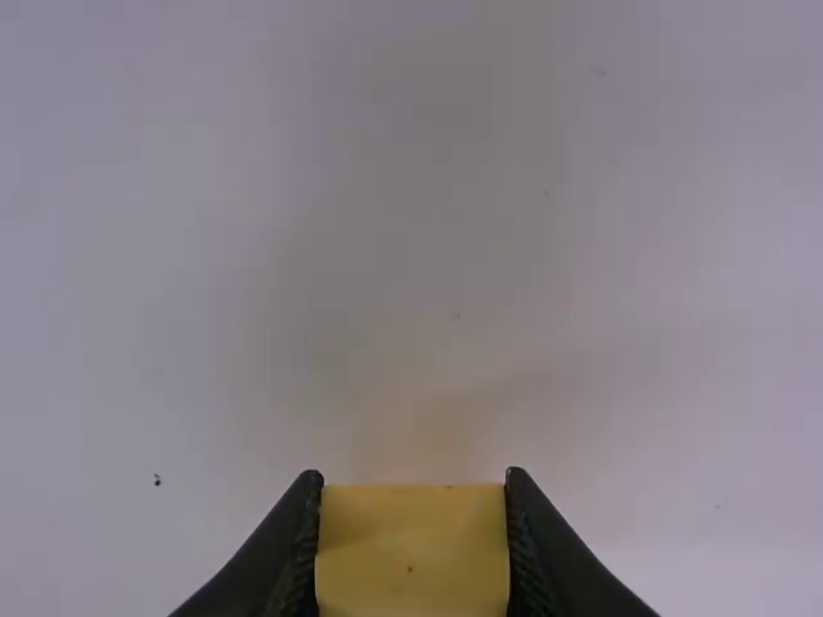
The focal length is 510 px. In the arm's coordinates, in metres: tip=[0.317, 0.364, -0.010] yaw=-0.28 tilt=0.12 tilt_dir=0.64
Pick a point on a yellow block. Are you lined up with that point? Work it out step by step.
Yellow block: at (412, 553)
Where the gripper would land: (416, 499)
Offset right in the picture ~ -0.002 m
Offset up in the picture ~ 0.002 m
Picture right, in the arm's axes = (cos(yaw), sin(yaw)) = (cos(-0.28), sin(-0.28)) = (0.961, -0.276)
Picture up, in the arm's axes = (-sin(yaw), cos(yaw)) = (0.276, 0.961)
Move = offset right * picture right + offset up * picture up = -0.002 * (0.961, -0.276) + 0.002 * (0.276, 0.961) = (-0.001, 0.002) m
Target = tip + move = (0.317, 0.364) + (-0.001, 0.002) = (0.316, 0.366) m
Length of the move = sqrt((-0.001)**2 + 0.002**2) = 0.002 m
Lined up (within 0.02 m)? 0.002 < 0.02, so yes
